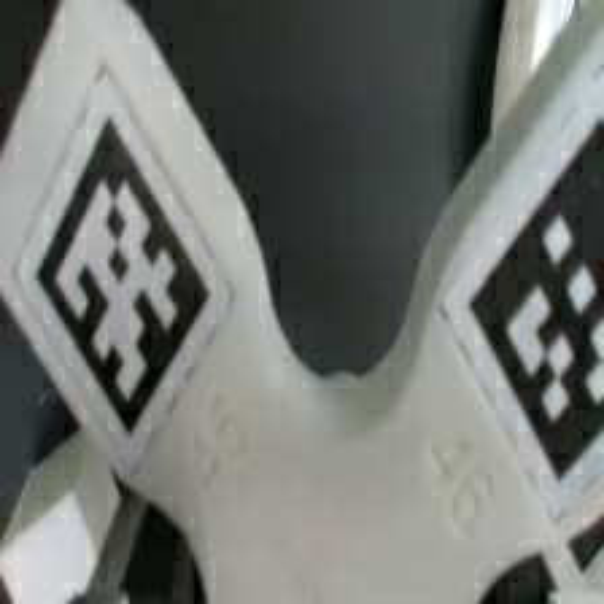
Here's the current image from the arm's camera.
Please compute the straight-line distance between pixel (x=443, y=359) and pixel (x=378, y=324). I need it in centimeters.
10.5 centimeters
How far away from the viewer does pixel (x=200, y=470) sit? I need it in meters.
0.069 meters
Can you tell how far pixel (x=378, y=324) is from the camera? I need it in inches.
6.5 inches
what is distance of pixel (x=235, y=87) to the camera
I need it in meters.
0.140 meters
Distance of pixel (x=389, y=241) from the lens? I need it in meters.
0.163 meters
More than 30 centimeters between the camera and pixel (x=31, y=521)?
nope
